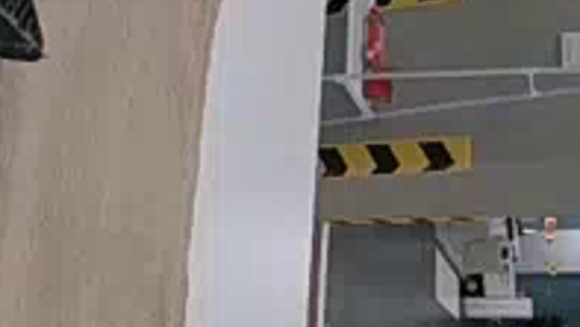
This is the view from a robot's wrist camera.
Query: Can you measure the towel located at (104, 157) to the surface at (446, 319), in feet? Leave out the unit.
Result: 23.7
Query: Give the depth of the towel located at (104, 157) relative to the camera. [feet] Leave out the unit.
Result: 1.0
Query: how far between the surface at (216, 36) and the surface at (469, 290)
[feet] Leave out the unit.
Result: 29.3
